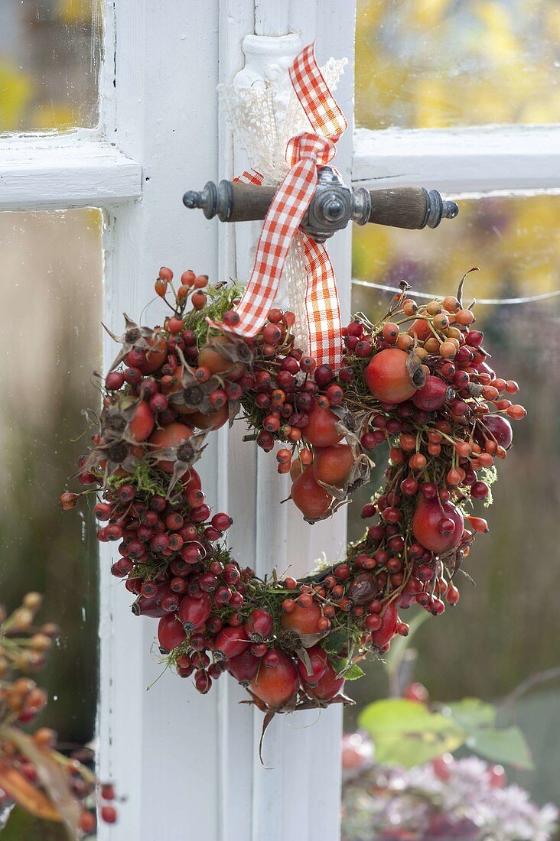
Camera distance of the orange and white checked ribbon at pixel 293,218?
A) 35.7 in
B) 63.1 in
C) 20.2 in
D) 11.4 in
C) 20.2 in
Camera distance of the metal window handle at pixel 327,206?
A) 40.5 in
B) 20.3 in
B) 20.3 in
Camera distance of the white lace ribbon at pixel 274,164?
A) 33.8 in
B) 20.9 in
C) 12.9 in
B) 20.9 in
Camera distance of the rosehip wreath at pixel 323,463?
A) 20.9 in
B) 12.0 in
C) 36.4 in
A) 20.9 in
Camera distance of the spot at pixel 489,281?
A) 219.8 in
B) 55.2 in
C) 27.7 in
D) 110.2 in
C) 27.7 in
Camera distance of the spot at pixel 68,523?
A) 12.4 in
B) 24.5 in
B) 24.5 in
